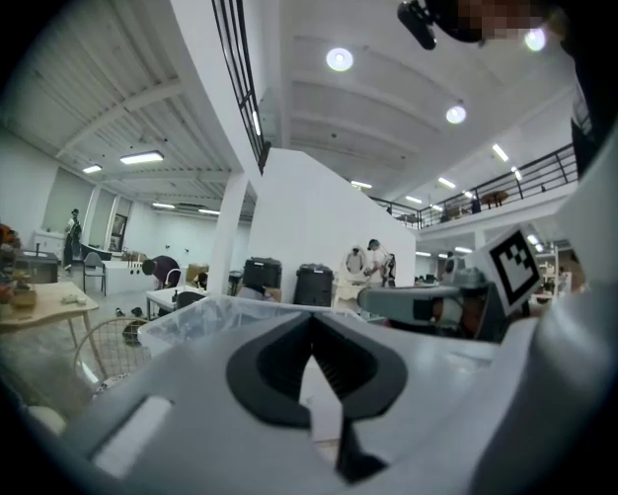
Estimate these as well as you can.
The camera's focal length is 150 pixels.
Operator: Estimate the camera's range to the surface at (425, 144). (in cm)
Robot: About 431.3 cm.
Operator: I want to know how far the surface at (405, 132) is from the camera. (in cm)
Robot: About 418.3 cm.
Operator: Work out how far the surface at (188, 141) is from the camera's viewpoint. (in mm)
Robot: About 1565 mm.
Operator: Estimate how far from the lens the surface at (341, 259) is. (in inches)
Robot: About 123.1 in.
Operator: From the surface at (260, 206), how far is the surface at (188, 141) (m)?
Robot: About 1.798 m.
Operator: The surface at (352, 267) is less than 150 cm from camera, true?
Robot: Nope.
